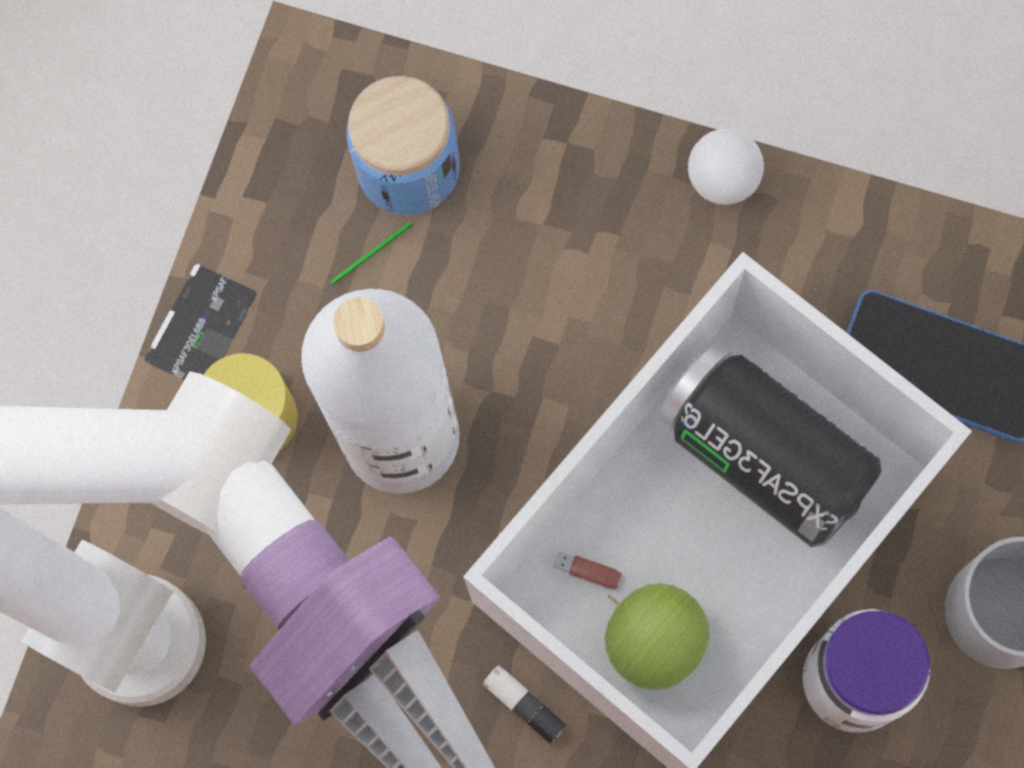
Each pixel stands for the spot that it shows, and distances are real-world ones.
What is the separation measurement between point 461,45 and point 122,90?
0.406m

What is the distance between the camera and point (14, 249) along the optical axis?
7.717 feet

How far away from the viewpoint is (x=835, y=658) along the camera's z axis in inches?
53.03

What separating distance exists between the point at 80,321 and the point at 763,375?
3.740 feet

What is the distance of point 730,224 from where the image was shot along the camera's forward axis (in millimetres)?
1546

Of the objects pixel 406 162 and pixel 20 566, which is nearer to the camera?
pixel 20 566

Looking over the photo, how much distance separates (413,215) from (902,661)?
506 millimetres

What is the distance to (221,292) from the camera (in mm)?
1544

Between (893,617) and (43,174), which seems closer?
(893,617)

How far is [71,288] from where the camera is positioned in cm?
233.8

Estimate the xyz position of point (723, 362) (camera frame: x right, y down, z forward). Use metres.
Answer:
(0.148, -0.015, 1.410)

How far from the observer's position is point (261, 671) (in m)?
1.201

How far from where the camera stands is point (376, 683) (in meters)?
1.198

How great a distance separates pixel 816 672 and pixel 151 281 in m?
1.191

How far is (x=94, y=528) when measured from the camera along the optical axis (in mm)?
1503

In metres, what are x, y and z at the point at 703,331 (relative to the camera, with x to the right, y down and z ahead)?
(0.138, -0.038, 1.457)

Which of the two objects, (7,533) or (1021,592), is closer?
(7,533)
